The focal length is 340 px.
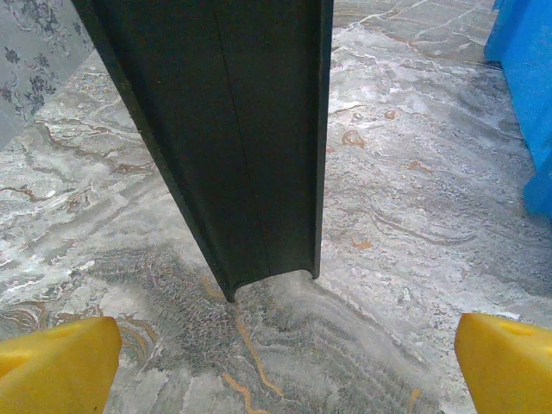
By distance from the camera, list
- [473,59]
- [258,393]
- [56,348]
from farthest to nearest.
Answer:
[473,59], [258,393], [56,348]

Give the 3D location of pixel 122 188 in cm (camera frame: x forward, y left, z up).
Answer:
(20.1, 9.4, 1.1)

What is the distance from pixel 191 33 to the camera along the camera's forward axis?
0.063 metres

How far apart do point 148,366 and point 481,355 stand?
12.3 cm

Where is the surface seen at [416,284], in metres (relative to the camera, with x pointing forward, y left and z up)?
(0.152, -0.061, -0.035)

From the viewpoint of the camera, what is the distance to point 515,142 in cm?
19.8

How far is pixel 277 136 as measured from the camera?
0.296 ft

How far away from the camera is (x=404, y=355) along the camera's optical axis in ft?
0.443

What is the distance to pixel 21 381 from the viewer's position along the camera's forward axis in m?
0.062

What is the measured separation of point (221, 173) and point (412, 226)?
0.115 metres

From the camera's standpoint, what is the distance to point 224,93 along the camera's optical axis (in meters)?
0.075

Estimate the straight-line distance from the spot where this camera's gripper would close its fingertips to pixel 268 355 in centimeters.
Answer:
5.3

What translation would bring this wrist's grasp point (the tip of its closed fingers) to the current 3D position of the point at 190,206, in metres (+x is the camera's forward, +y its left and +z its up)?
(0.004, 0.027, 0.035)

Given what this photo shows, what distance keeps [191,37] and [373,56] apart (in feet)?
0.775

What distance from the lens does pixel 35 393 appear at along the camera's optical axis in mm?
65

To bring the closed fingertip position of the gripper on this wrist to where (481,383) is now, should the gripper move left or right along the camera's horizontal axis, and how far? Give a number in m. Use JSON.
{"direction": "right", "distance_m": 0.048}

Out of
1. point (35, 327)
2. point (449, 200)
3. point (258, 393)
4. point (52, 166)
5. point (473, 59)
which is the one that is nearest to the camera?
point (258, 393)

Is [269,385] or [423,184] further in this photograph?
[423,184]

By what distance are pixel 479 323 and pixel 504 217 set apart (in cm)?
11.1

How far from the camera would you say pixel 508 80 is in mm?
227

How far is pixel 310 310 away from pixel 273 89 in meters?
0.102

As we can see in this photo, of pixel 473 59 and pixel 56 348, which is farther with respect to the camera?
pixel 473 59

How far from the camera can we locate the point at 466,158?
7.66 inches

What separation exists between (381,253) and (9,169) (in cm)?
23.8

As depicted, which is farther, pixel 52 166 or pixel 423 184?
pixel 52 166

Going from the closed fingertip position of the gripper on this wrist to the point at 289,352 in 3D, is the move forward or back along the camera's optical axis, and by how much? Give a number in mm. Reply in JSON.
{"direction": "forward", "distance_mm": 46}

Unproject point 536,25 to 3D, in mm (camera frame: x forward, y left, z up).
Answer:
(192, -147, 104)
